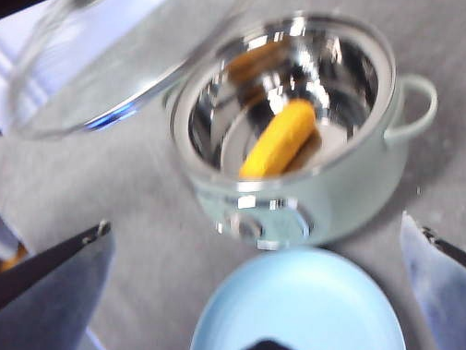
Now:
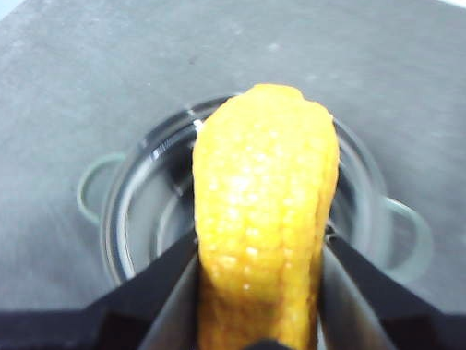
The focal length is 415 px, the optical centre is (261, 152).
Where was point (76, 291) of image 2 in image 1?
[162, 200]
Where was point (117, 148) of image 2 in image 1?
hidden
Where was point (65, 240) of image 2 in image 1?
[158, 166]
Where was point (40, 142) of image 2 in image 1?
[147, 103]
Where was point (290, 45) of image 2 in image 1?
[351, 12]
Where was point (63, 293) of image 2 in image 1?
[152, 201]
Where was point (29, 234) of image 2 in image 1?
[133, 163]
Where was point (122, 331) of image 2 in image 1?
on the gripper
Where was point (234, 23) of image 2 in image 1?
[304, 3]
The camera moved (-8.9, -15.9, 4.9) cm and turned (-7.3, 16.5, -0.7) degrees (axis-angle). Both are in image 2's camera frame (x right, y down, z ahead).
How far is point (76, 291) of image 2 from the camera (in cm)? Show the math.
Same point in image 1: (162, 200)
Lens distortion: small
Without the rotation = (162, 200) rotated by (7.3, -16.5, 0.7) degrees = (23, 147)
Parallax in y = 147 − 291 = -144 px
Pixels from centre = 147 − 152 = -5 px
Depth = (focal length × move down − pixels from centre × move ahead) ÷ parallax = (415 × (-15.9) − (-5) × 4.9) ÷ (-144) = (-6598.5 − (-24.5)) ÷ (-144) = -6574 ÷ (-144) = 45.7 cm
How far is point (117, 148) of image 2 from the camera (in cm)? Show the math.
Same point in image 1: hidden, so can't triangulate
Depth by eye ≈ 55.1 cm
